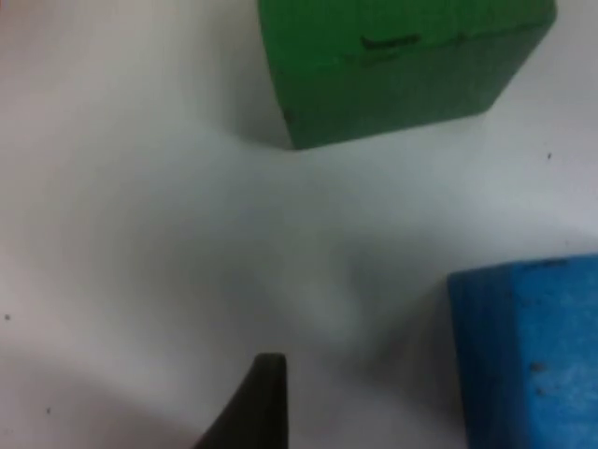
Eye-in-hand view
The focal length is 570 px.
Looking at the blue cube located at 528,351 and the spot at pixel 206,285, the camera sits closer to the blue cube located at 528,351.
The image puts the white counter located at 141,207 at a depth of 14.7 cm.
Of the spot at pixel 559,385 and the green cube located at 402,65, the one with the larger depth is the green cube located at 402,65.
